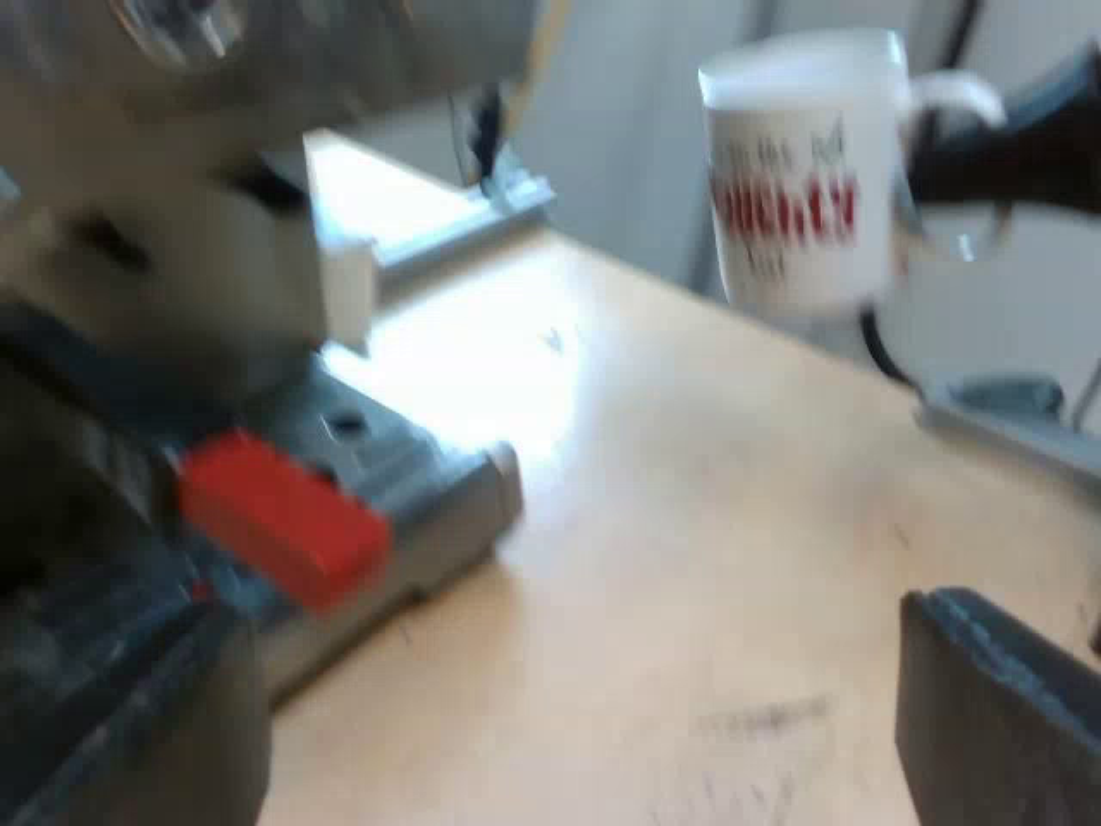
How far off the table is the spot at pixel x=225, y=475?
7.4in
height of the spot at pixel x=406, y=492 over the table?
2.2in
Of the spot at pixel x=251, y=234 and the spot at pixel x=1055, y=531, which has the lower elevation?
the spot at pixel x=1055, y=531
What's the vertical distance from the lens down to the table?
13.3in
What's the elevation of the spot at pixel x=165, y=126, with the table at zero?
9.3in
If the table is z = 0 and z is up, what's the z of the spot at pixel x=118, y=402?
7.6in
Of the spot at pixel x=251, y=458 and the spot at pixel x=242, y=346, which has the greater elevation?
the spot at pixel x=251, y=458
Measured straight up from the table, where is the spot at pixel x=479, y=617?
0.0in
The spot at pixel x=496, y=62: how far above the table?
9.1in
